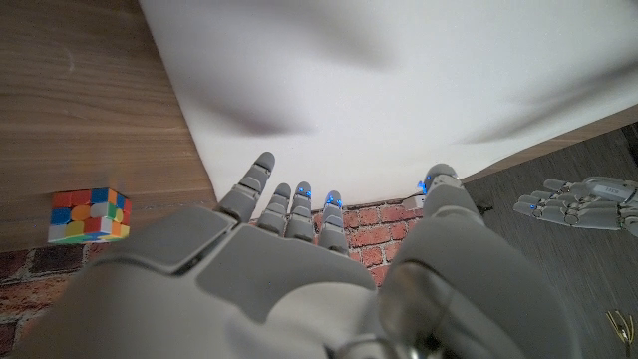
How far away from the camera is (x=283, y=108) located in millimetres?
200

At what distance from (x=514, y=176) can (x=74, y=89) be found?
7.353 feet

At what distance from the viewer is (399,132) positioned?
291mm

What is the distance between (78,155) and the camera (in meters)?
0.217

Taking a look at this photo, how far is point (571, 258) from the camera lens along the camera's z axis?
1424 millimetres

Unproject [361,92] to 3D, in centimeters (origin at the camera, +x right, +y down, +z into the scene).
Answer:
(3.4, -7.9, 20.0)

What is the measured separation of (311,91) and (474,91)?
177 millimetres

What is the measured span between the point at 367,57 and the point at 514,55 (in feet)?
0.462

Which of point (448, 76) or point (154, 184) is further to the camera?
point (154, 184)

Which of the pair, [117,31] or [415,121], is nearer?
[117,31]

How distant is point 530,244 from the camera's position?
1601 mm

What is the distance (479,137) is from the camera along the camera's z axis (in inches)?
14.33

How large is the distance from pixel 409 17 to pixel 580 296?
6.933 ft

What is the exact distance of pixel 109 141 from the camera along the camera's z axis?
0.674 feet

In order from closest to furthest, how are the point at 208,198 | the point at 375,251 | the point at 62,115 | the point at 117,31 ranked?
the point at 117,31, the point at 62,115, the point at 208,198, the point at 375,251

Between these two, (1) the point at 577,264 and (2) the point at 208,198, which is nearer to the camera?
(2) the point at 208,198

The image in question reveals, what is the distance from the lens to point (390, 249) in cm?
88.3

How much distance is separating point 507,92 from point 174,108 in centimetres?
33.9

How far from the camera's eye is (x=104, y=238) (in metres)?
0.300

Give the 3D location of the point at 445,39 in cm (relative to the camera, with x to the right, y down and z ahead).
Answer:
(9.0, -10.1, 16.4)

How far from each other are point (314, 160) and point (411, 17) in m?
0.206

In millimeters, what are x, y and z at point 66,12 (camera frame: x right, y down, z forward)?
(-126, -79, 109)

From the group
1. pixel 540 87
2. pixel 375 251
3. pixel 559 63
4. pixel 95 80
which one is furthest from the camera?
pixel 375 251
